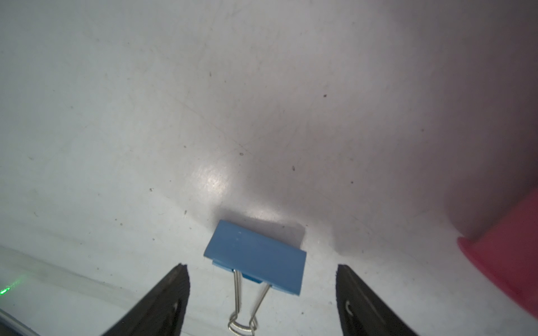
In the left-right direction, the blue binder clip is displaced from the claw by 0.3 cm left.
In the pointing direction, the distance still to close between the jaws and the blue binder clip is 0.6 cm.
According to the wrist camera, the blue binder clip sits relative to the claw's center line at 0.5 cm up.
